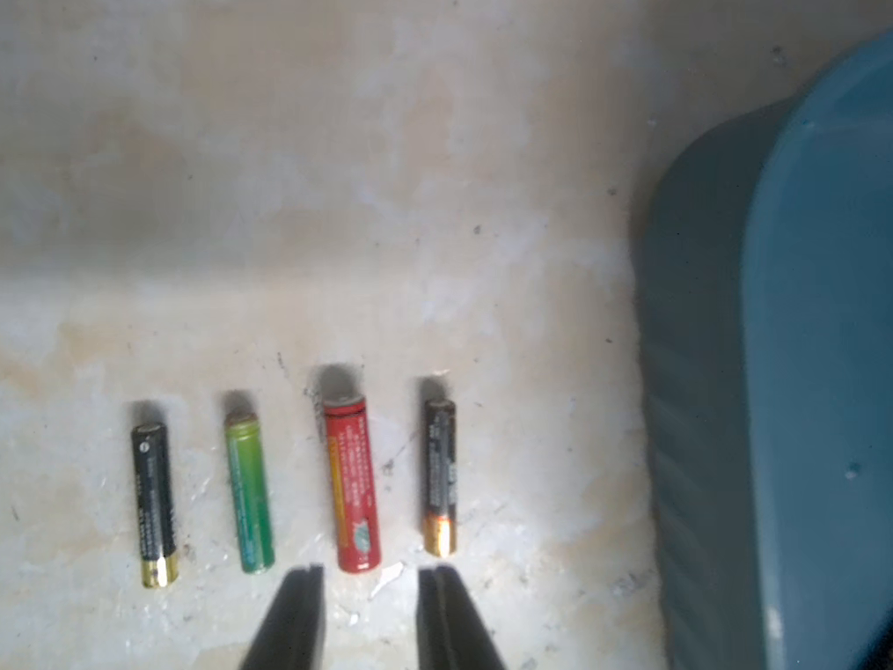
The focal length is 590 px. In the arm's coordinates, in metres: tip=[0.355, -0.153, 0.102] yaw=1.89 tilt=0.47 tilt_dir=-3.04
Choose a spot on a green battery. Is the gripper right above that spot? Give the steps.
Green battery: at (245, 454)
Going straight down, the gripper lands at: (359, 445)
Error right in the picture: about -0.032 m
Error up in the picture: about -0.002 m
Picture right, in the arm's axes = (cos(yaw), sin(yaw)) = (cos(1.89), sin(1.89)) = (-0.314, 0.949)
Picture up, in the arm's axes = (-sin(yaw), cos(yaw)) = (-0.949, -0.314)
Move = error right * picture right + error up * picture up = -0.032 * (-0.314, 0.949) + (-0.002) * (-0.949, -0.314) = (0.012, -0.030) m
Target = tip + move = (0.355, -0.153) + (0.012, -0.030) = (0.367, -0.183) m
Length of the move = sqrt(0.012^2 + (-0.030)^2) = 0.032 m
Lined up (within 0.02 m)? 0.032 >= 0.02, so no
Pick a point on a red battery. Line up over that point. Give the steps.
Red battery: at (346, 415)
Going straight down, the gripper lands at: (359, 445)
Error right in the picture: about -0.004 m
Error up in the picture: about 0.009 m
Picture right, in the arm's axes = (cos(yaw), sin(yaw)) = (cos(1.89), sin(1.89)) = (-0.314, 0.949)
Picture up, in the arm's axes = (-sin(yaw), cos(yaw)) = (-0.949, -0.314)
Move = error right * picture right + error up * picture up = -0.004 * (-0.314, 0.949) + 0.009 * (-0.949, -0.314) = (-0.007, -0.007) m
Target = tip + move = (0.355, -0.153) + (-0.007, -0.007) = (0.348, -0.160) m
Length of the move = sqrt((-0.007)^2 + (-0.007)^2) = 0.010 m
Lined up already (within 0.02 m)? 0.010 < 0.02, so yes
